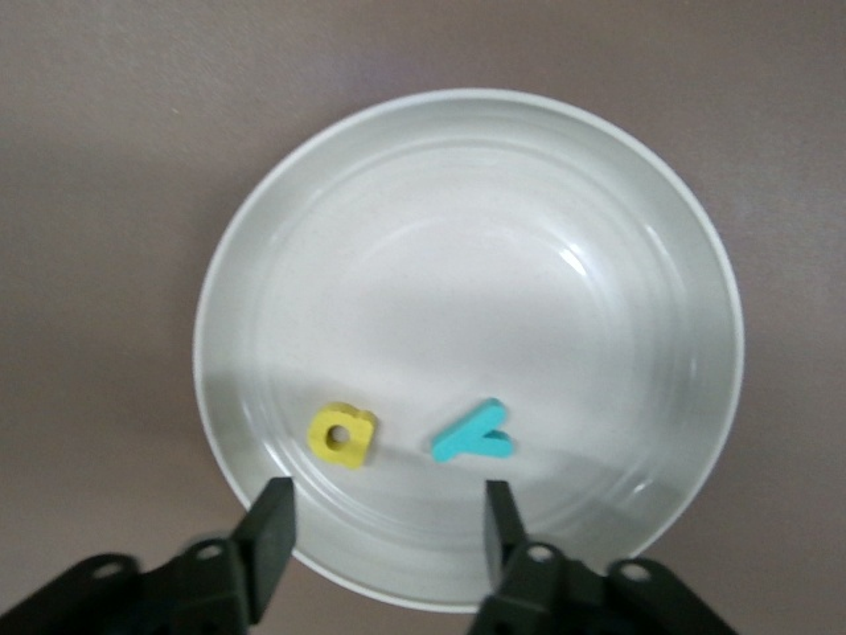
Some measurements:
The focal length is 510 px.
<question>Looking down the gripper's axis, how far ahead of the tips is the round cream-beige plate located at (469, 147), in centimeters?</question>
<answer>2.9 centimeters</answer>
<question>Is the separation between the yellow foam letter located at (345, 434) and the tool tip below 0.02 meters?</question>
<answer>No</answer>
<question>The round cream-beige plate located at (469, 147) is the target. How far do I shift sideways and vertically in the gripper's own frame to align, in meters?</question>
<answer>Right: 0.026 meters; up: 0.117 meters</answer>
